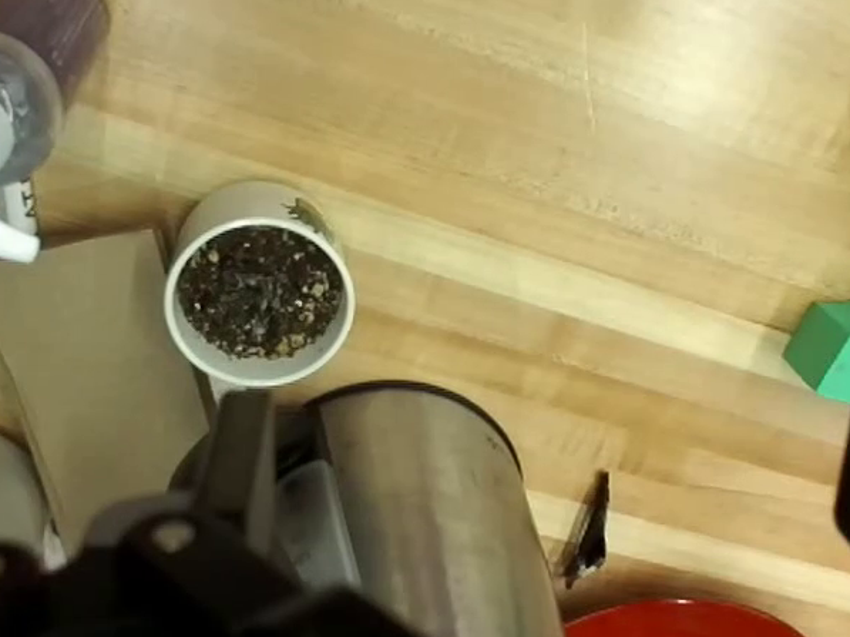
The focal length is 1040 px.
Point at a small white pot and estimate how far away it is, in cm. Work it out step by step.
Position in the image: (258, 203)
Opposite edges: (214, 192), (292, 382)
Size in the image = sqrt((292 - 214)^2 + (382 - 192)^2) = 205 px
Real size: about 9.0 cm
Depth = focal length * real size / size in the image = 1040 * 9.0 / 205 = 45.7 cm
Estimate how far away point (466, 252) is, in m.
0.502
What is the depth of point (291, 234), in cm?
44.6
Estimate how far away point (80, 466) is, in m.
0.504
